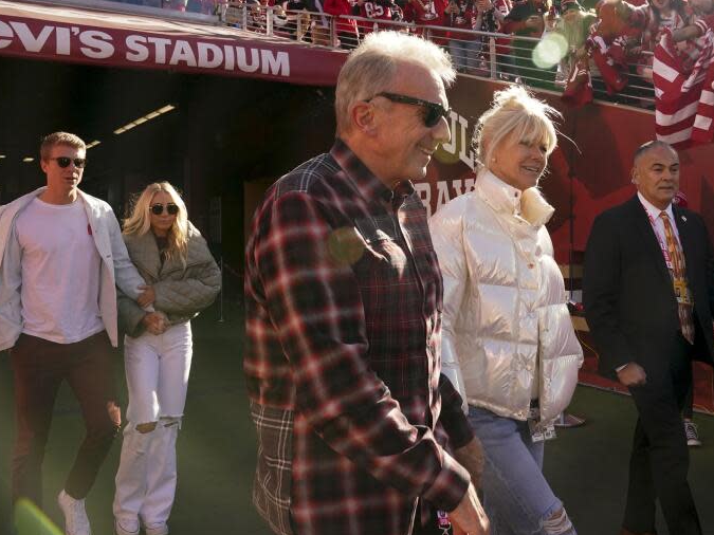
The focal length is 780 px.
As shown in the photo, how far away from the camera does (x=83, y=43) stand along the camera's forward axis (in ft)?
36.0

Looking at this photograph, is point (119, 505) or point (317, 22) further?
point (317, 22)

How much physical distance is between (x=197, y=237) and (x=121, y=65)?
741cm

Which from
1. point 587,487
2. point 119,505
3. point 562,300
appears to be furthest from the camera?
point 587,487

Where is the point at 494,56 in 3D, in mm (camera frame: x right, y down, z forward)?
(1895, -2909, 10766)

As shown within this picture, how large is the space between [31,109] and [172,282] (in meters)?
16.6

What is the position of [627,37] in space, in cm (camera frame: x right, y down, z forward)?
(292, -248, 841)

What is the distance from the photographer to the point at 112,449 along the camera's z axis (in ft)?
21.5

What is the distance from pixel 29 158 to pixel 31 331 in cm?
2360

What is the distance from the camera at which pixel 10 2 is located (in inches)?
515

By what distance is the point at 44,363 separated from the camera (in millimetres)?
4062

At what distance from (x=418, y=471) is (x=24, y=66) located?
15.4 metres

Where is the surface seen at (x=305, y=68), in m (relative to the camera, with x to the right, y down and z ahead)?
(-0.81, -3.13, 12.30)

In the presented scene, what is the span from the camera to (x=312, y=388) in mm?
1513

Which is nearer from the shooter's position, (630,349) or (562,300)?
(562,300)

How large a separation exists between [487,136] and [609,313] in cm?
145

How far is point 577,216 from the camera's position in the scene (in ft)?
30.2

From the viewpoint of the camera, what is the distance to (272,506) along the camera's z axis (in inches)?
68.4

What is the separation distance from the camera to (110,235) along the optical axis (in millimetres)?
4405

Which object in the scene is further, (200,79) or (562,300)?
(200,79)

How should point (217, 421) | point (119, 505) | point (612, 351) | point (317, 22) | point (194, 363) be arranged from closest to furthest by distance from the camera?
point (612, 351) → point (119, 505) → point (217, 421) → point (194, 363) → point (317, 22)

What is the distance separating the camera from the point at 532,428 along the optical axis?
2820 mm

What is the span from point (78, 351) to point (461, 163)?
7993mm
